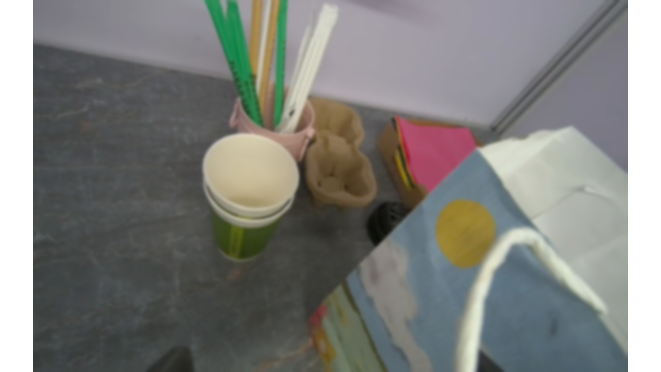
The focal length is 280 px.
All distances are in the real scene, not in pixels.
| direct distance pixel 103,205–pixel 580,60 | 96 centimeters |
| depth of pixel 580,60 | 68 centimeters |
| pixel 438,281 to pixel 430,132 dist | 44 centimeters |
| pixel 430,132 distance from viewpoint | 56 centimeters |
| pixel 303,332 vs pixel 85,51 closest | pixel 303,332 |
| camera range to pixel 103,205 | 32 centimeters |
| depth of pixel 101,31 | 46 centimeters |
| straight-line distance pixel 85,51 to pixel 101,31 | 4 centimeters |
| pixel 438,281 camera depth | 16 centimeters |
